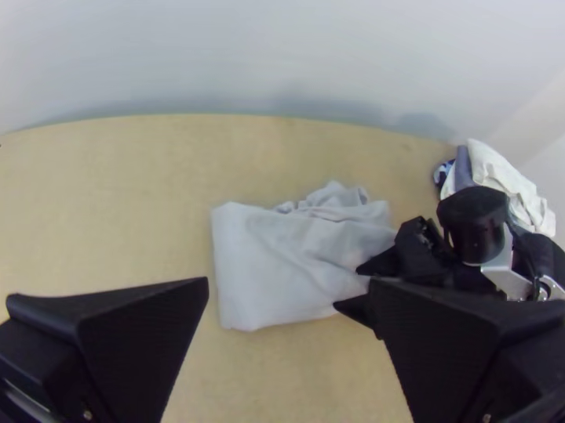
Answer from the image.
From where the picture was taken, point (x=416, y=338) is about 7.0 cm away.
Comparing how far point (x=218, y=276) and point (x=259, y=53) are from the camera, the nearer is point (x=218, y=276).
With point (x=278, y=316) set to zero depth, point (x=220, y=204) sits at 8.0 cm.
distance from point (x=259, y=53) to point (x=180, y=380) is roughly 48.1 cm
The straight-line distance between point (x=278, y=316) and point (x=416, y=338) is 25.0 cm.
Between point (x=180, y=380) and point (x=488, y=167), the one that comes first in depth is point (x=180, y=380).
